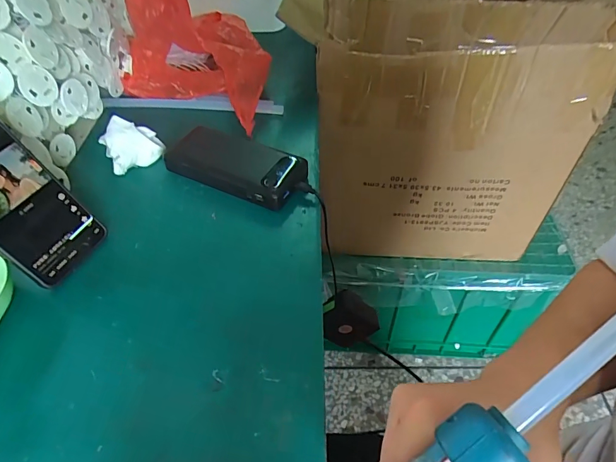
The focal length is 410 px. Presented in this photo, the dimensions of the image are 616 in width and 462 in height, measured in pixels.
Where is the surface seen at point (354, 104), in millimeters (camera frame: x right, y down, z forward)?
(70, -190, 608)

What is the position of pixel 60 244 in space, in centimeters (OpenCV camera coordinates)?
(-22.8, 1.2, 37.2)

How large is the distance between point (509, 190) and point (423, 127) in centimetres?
21.4

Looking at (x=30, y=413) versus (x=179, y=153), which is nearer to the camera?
(x=30, y=413)

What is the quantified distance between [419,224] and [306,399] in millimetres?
544

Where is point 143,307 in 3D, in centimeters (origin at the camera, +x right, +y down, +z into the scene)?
(-14.4, 6.7, 35.4)

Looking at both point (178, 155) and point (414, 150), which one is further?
point (414, 150)

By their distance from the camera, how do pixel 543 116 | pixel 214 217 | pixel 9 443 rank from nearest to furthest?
pixel 9 443 < pixel 214 217 < pixel 543 116

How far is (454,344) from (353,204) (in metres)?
0.544

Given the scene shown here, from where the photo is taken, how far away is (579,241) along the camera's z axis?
1.386 metres

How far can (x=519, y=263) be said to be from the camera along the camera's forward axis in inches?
33.72

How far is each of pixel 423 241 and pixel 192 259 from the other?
0.543 m

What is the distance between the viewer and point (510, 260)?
33.88 inches

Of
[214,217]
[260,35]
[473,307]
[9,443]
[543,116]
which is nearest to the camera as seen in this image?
[9,443]

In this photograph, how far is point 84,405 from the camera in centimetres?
29.6

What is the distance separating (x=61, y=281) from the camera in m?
0.368

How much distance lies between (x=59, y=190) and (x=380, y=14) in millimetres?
409

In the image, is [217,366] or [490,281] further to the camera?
[490,281]

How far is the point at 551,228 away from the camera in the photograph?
907mm

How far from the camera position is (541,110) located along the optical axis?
59.4cm

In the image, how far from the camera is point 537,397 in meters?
0.181

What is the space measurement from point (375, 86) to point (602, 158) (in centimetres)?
162.0

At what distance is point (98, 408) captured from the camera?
29.4cm
